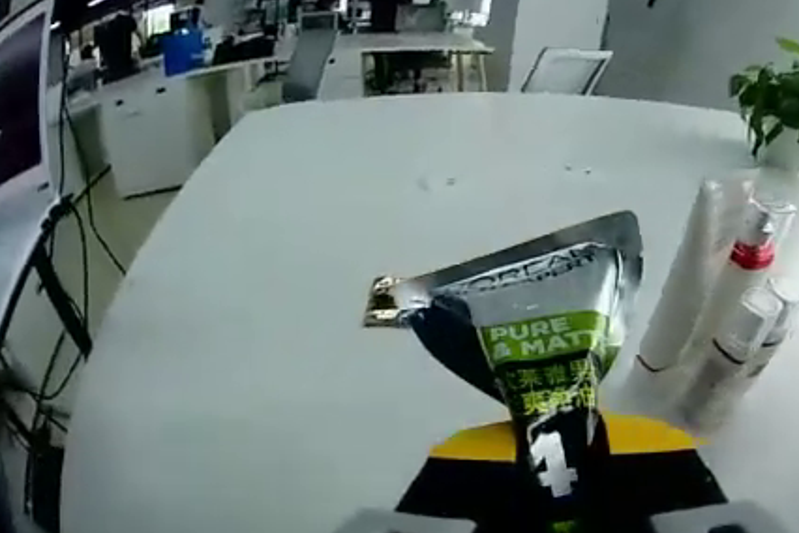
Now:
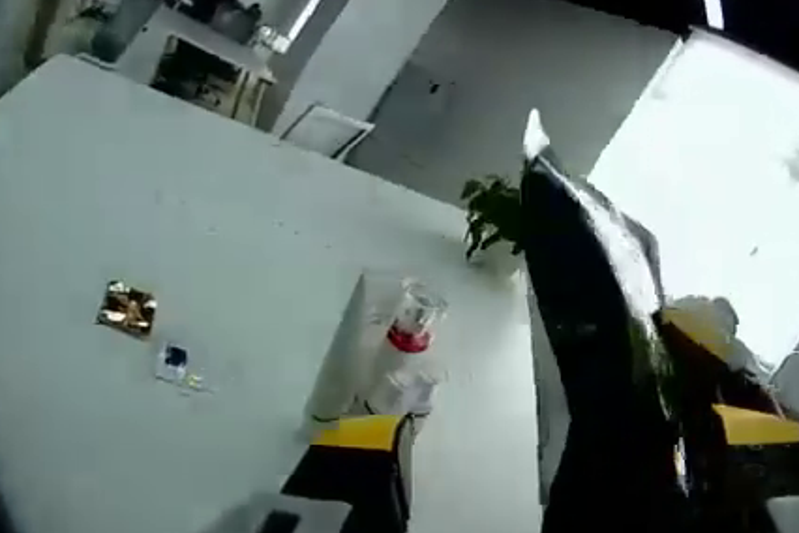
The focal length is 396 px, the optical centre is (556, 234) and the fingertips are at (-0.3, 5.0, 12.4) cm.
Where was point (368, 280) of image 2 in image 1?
[710, 191]
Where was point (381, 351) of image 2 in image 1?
[725, 275]
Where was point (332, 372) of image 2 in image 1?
[672, 312]
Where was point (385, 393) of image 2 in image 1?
[740, 324]
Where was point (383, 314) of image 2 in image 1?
[727, 229]
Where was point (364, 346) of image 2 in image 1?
[709, 272]
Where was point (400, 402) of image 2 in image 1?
[760, 332]
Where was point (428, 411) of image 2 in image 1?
[783, 337]
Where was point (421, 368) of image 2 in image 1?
[773, 285]
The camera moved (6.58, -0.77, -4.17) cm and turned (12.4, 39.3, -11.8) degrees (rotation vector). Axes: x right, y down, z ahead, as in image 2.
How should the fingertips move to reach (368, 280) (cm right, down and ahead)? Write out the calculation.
Match in image 1: (710, 191)
Lens distortion: too large to triangulate
Depth ≈ 24.8 cm
Right of the camera ≈ -12.9 cm
Down from the camera ≈ 3.1 cm
From the fingertips = (right, down, depth) - fingertips = (-12.9, 3.1, 24.8) - (-0.3, 5.0, 12.4) = (-12.6, -1.9, 12.4) cm
Between the fingers? no
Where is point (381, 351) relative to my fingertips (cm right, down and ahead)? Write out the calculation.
Match in image 1: (725, 275)
Lens distortion: too large to triangulate
Depth ≈ 29.6 cm
Right of the camera ≈ -14.5 cm
Down from the camera ≈ 9.7 cm
From the fingertips = (right, down, depth) - fingertips = (-14.5, 9.7, 29.6) - (-0.3, 5.0, 12.4) = (-14.2, 4.7, 17.2) cm
Between the fingers? no
